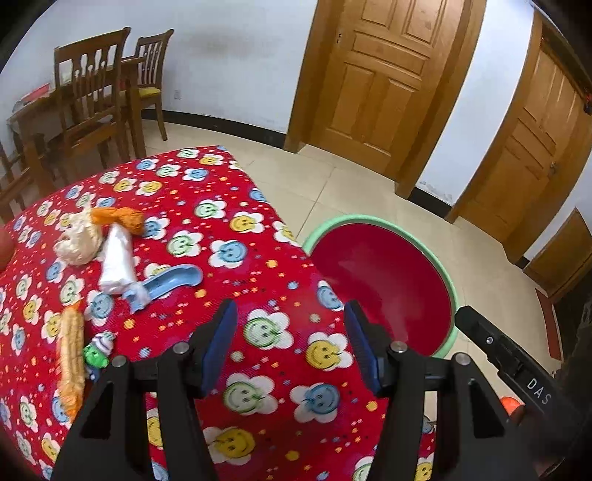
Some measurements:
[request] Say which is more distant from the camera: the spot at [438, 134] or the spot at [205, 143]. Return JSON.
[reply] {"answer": "spot at [205, 143]"}
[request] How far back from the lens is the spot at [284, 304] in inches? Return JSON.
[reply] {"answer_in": 7.7}
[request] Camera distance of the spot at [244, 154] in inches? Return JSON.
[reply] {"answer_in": 57.8}
